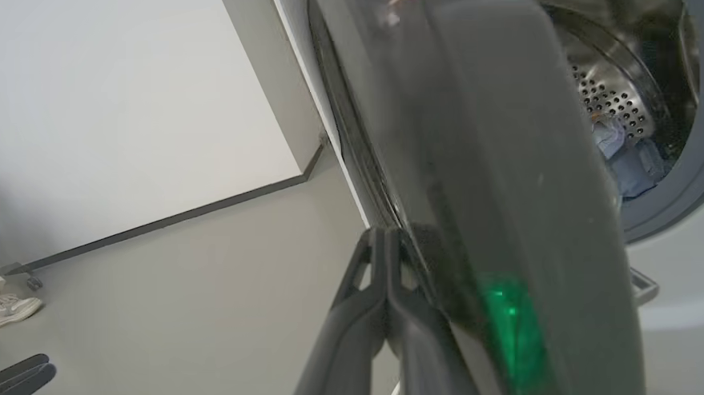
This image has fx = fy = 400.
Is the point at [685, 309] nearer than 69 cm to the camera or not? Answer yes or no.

Yes.

